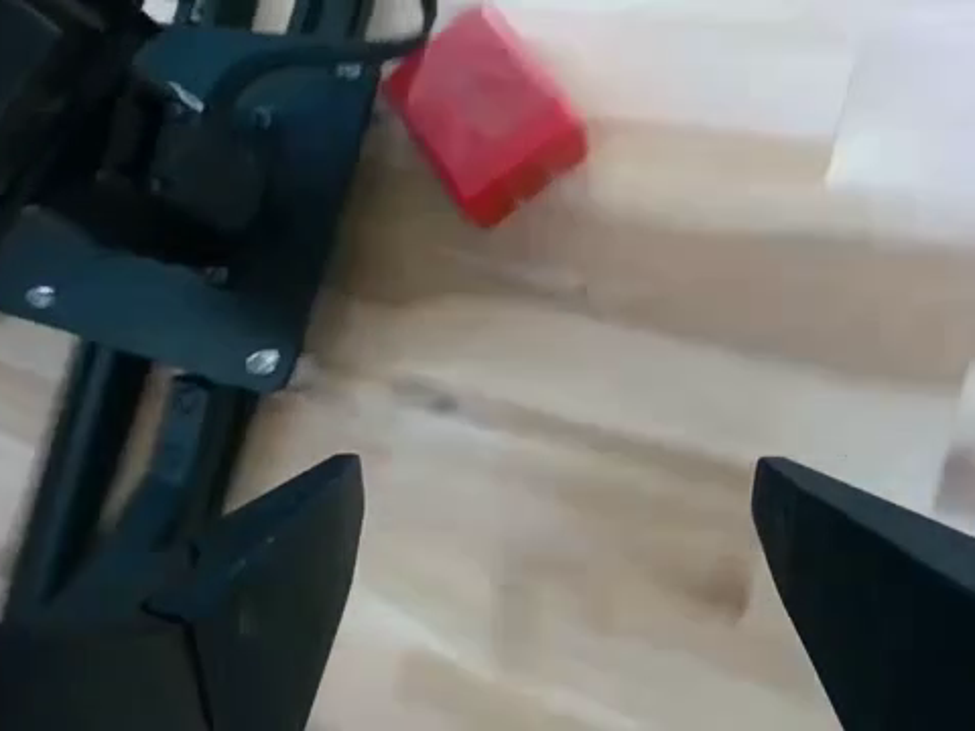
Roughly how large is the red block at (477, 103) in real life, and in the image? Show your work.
Actual size ≈ 5.9 cm
Edge pixels: (431, 41), (542, 189)
Apparent size = √((542 − 431)² + (189 − 41)²) = 185 px
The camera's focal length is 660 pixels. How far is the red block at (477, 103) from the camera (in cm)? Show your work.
Depth = focal length × actual size / apparent size = 660 × 5.9 / 185 = 21.0 cm
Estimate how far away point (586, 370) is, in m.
0.211
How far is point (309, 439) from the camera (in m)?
0.238
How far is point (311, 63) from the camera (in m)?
0.211
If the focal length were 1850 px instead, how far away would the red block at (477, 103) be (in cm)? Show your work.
Depth = focal length × actual size / apparent size = 1850 × 5.9 / 185 = 59.0 cm
